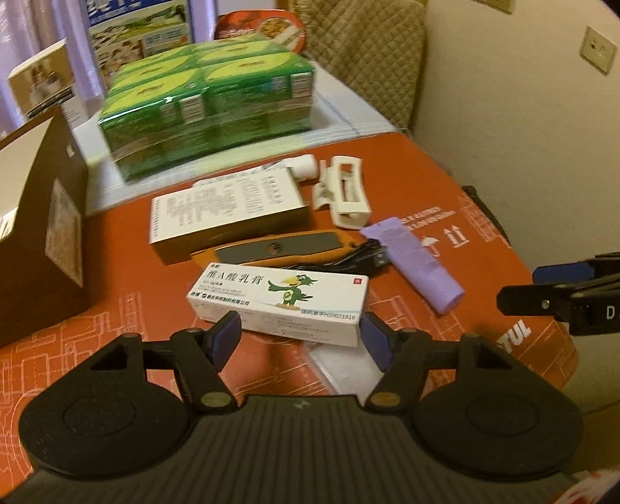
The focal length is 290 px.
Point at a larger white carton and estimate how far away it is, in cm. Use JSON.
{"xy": [229, 211], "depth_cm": 24.5}
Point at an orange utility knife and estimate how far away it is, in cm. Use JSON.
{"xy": [277, 248], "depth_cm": 24.4}
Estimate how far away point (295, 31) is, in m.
0.49
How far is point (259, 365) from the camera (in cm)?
20.3
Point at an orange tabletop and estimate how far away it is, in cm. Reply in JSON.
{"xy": [128, 287], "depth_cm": 23.6}
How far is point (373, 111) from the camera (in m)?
0.43
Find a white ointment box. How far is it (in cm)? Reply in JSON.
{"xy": [280, 302], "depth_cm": 18.0}
